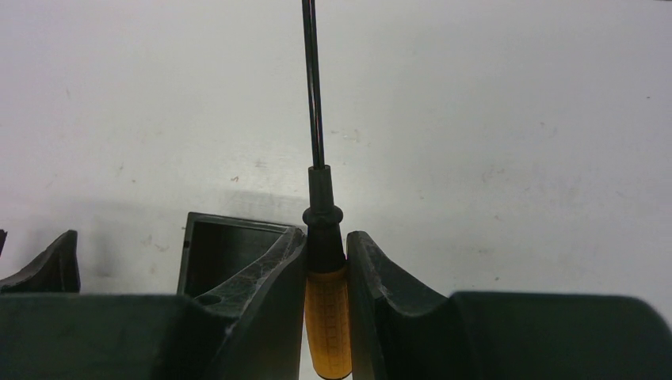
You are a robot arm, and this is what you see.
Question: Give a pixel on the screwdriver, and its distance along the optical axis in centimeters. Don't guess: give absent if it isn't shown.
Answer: column 327, row 317, 14.3 centimetres

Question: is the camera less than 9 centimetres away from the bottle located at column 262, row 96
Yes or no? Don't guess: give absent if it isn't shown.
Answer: absent

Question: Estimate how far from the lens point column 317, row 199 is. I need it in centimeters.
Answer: 13.6 centimetres

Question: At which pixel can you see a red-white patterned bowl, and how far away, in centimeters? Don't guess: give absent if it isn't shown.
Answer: absent

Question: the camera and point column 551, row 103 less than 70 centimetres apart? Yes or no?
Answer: yes

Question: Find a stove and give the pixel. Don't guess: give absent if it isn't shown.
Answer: absent

